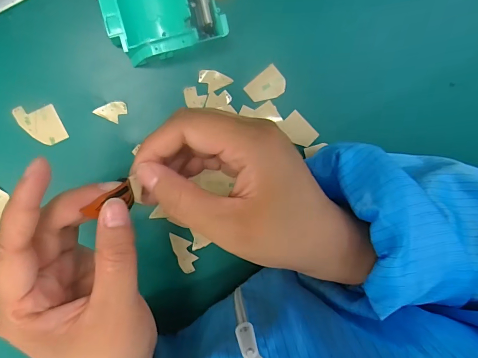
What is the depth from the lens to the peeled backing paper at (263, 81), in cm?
26.7
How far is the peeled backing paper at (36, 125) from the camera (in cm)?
27.1
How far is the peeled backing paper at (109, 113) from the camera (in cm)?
26.9
